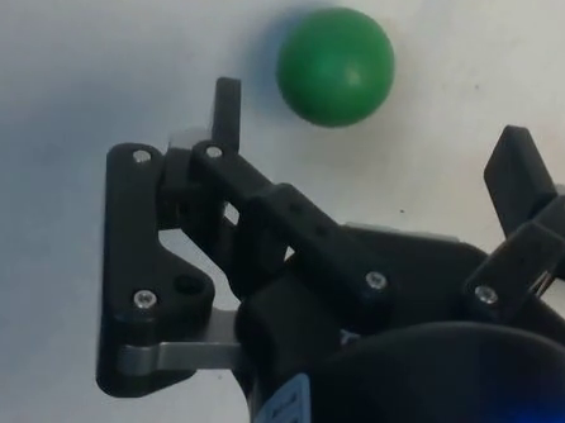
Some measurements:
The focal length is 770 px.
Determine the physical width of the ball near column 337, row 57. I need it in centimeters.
About 4.2 centimeters, judging by the image.
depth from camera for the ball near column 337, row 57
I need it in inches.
Looks like 10.4 inches.
